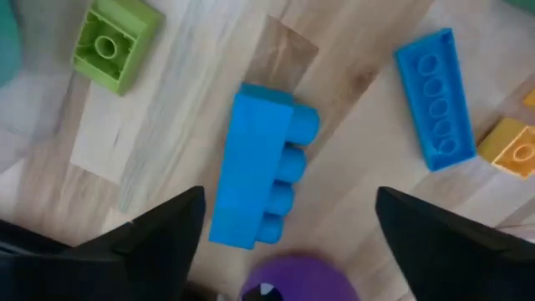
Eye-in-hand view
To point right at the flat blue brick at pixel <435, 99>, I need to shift 10.0 cm right and 2.8 cm up.
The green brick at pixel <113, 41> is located 14.5 cm from the end effector's fingertips.
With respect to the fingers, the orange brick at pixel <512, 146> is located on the right.
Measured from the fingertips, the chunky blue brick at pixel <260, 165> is 7.9 cm away.
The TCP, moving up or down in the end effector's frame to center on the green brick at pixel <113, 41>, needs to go 6.3 cm up.
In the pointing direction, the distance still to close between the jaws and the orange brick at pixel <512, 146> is 7.9 cm.
